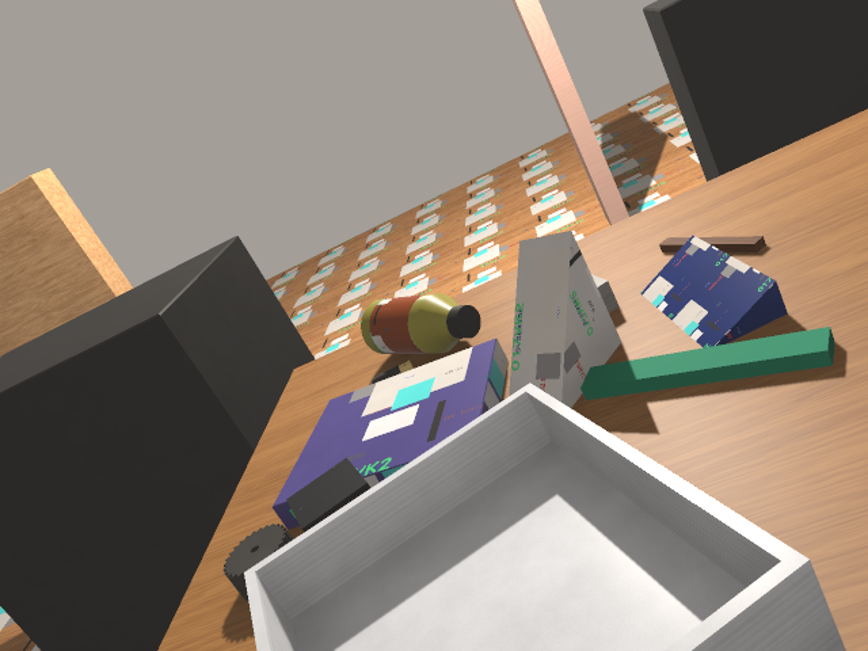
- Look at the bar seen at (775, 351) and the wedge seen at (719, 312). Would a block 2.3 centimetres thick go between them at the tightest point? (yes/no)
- No
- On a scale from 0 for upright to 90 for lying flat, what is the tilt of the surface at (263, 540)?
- 88°
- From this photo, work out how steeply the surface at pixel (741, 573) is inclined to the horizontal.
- 89°
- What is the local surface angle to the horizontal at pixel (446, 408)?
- 0°
